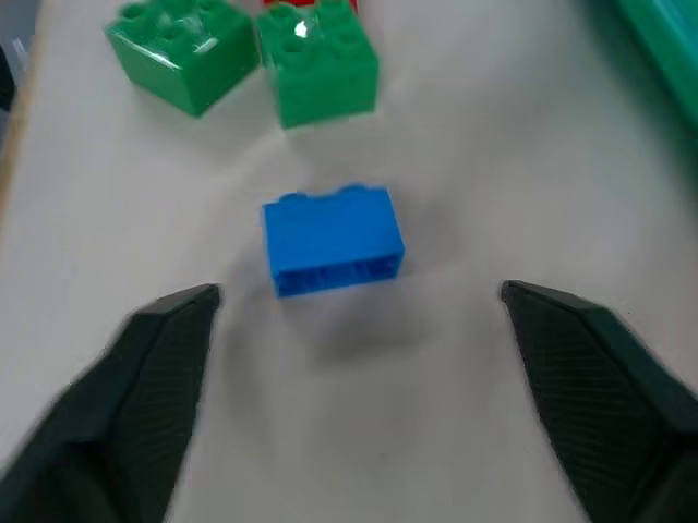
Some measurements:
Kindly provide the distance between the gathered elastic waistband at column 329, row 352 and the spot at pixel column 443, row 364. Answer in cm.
I can't see the gathered elastic waistband here.
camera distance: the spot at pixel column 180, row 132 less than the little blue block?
no
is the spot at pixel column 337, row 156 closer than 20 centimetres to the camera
yes
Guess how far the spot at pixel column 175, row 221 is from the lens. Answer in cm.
approximately 12.5 centimetres
